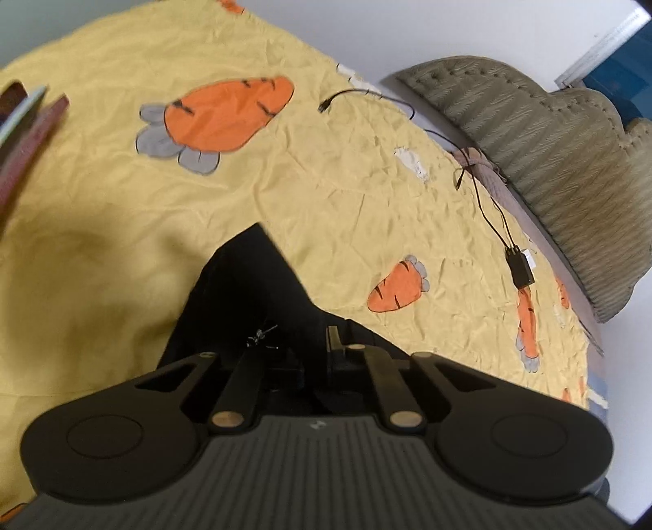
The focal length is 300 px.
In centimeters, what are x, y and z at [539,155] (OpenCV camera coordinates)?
(78.0, -36.3, 81.0)

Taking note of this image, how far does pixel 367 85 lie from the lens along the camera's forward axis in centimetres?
51.6

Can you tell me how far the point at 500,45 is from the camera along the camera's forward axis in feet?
2.022

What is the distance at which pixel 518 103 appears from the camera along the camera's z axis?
0.709 metres

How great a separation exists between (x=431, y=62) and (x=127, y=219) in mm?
918

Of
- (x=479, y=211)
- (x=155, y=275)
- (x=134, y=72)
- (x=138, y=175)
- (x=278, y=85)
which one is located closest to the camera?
(x=155, y=275)

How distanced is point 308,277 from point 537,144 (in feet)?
3.330

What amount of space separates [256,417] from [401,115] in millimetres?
590

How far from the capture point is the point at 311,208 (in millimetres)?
284

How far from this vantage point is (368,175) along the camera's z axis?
362mm

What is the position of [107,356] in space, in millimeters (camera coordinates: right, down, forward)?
(-123, 57, 140)

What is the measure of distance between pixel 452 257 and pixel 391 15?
753mm

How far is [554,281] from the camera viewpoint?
27.23 inches

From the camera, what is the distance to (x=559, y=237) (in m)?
1.046

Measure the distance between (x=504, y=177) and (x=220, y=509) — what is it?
1188 mm

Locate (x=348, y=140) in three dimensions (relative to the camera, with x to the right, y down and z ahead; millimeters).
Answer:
(41, -156, 378)

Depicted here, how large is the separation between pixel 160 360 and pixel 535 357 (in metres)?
0.575

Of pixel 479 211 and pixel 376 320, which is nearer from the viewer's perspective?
pixel 376 320

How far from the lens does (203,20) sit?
0.344m

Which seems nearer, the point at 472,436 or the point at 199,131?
the point at 472,436

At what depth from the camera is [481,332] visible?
356 mm

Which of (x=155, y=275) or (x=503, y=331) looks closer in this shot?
(x=155, y=275)

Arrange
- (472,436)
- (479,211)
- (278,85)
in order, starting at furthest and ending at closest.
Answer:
1. (479,211)
2. (278,85)
3. (472,436)
